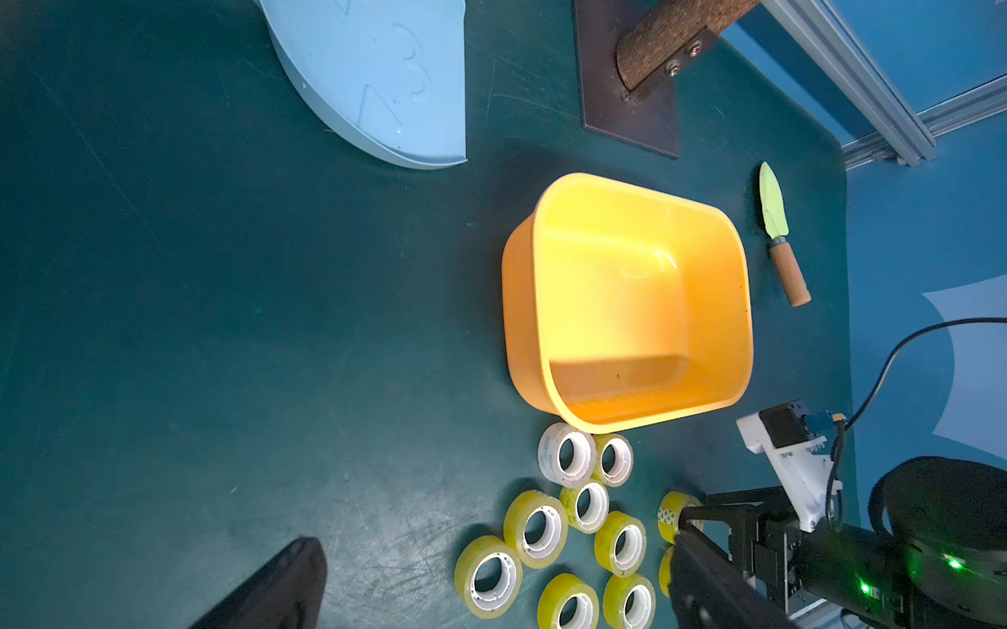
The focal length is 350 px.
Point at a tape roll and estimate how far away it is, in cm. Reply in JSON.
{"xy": [488, 604], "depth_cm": 23.6}
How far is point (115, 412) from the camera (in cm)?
16.7
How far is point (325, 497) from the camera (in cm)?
20.7
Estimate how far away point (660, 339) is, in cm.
35.2
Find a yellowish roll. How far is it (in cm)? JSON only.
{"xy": [620, 562], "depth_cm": 29.9}
